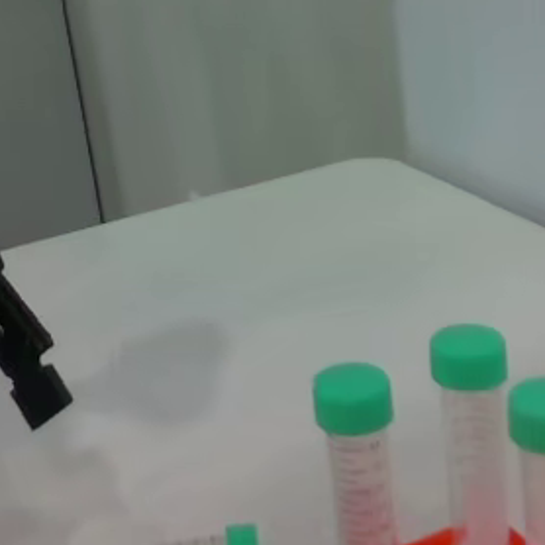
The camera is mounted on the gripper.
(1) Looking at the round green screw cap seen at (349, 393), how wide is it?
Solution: 2.0 cm
